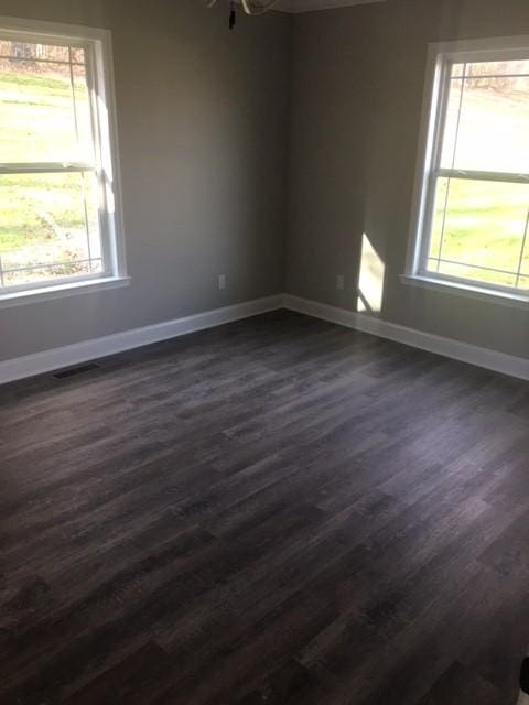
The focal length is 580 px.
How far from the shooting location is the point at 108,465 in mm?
2893

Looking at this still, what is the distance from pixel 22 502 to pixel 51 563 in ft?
1.51

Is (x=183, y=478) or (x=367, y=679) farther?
(x=183, y=478)

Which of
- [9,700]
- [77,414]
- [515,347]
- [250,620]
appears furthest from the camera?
[515,347]

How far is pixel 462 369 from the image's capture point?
4.14 meters

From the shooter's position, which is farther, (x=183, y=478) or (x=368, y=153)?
(x=368, y=153)

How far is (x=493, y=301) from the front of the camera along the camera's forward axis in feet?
13.2

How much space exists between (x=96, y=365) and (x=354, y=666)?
2.86 metres

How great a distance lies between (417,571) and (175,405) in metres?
1.79

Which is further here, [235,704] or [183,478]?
[183,478]

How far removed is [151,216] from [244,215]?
3.08 feet

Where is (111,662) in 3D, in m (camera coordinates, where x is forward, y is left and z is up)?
(1.82, 0.48, -0.97)

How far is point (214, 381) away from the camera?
3.87m

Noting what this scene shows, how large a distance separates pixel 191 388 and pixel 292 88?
2785 mm

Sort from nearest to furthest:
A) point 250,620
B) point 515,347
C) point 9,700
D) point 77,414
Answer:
1. point 9,700
2. point 250,620
3. point 77,414
4. point 515,347

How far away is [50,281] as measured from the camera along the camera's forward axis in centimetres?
395

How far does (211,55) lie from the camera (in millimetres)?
4277

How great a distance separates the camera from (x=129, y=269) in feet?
14.0

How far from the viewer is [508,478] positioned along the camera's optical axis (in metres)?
2.85

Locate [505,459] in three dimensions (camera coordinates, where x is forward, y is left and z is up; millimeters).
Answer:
(3006, -1240, -554)

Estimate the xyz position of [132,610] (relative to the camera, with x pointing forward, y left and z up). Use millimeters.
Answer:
(2021, 456, -895)

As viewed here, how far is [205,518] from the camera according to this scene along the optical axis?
99.0 inches

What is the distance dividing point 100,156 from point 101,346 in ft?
4.33
